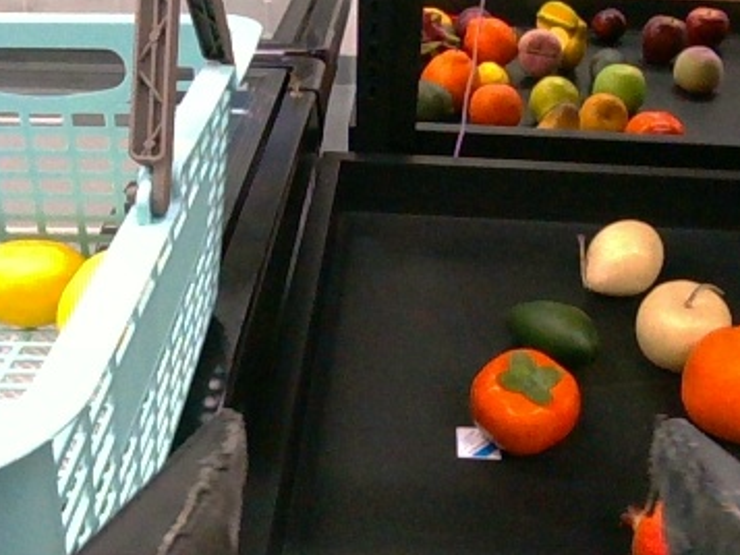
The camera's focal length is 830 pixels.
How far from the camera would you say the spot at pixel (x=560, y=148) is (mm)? About 1039 millimetres from the camera.
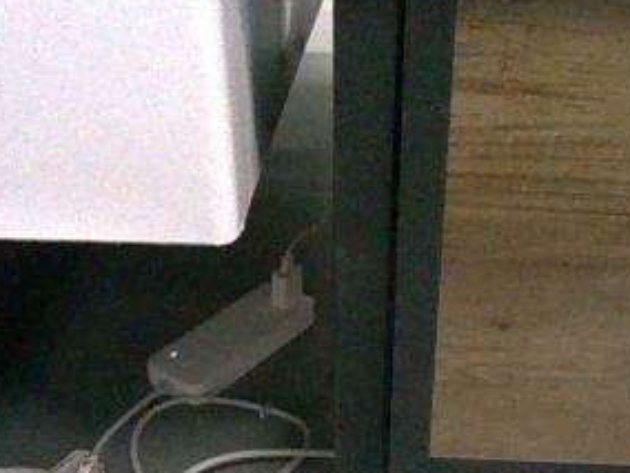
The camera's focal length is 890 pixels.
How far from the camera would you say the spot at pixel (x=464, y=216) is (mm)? About 570 millimetres from the camera.
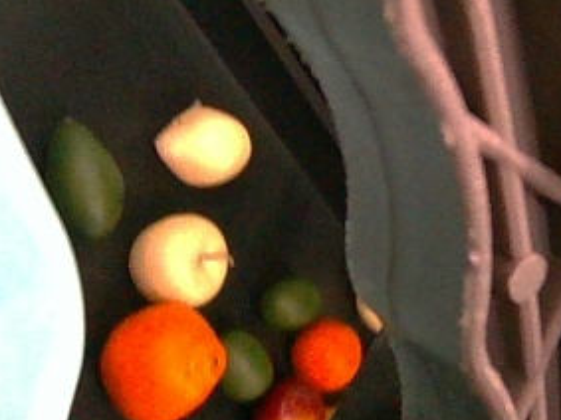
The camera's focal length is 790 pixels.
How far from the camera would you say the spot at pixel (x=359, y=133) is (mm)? About 64 millimetres from the camera.
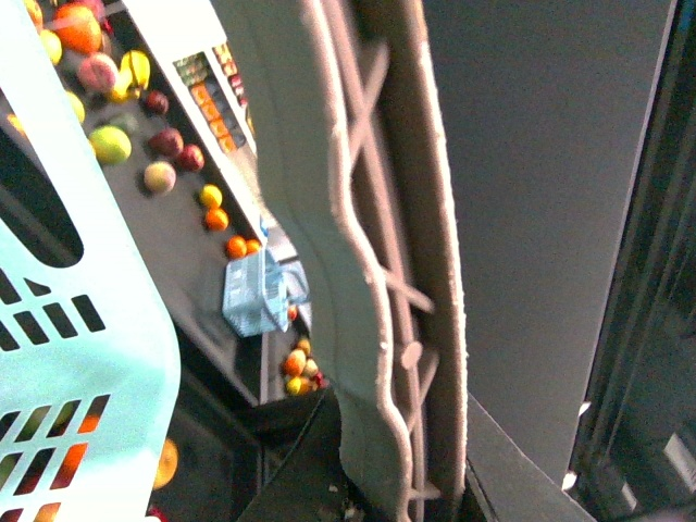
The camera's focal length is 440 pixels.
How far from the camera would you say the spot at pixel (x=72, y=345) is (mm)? About 261 millimetres from the camera.
